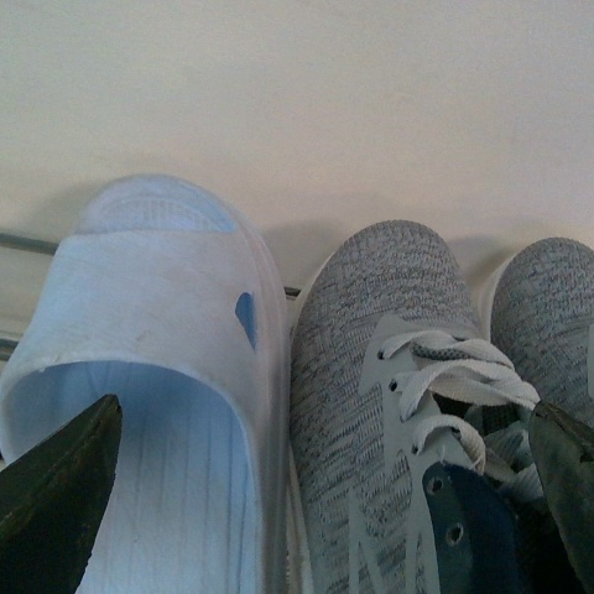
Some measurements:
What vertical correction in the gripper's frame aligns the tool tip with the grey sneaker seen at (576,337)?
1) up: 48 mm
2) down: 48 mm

2) down: 48 mm

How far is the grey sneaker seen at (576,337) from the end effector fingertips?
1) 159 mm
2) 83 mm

1) 159 mm

